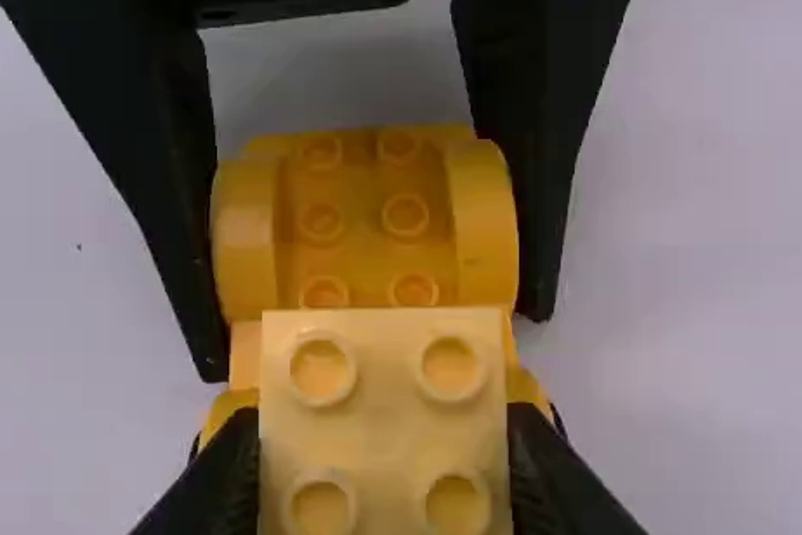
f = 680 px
Give me the fingertip distance to the pale yellow block seen at x=387, y=457.
1.0 cm
